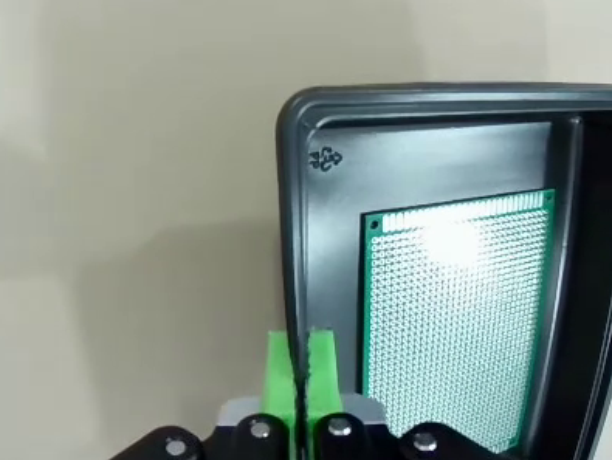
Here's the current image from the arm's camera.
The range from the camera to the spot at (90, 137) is 17.9cm.
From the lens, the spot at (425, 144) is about 15.8cm away.
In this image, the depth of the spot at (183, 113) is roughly 18.9cm.
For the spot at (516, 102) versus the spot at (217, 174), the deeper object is the spot at (217, 174).
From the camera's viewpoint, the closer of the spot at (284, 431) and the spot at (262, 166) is the spot at (284, 431).
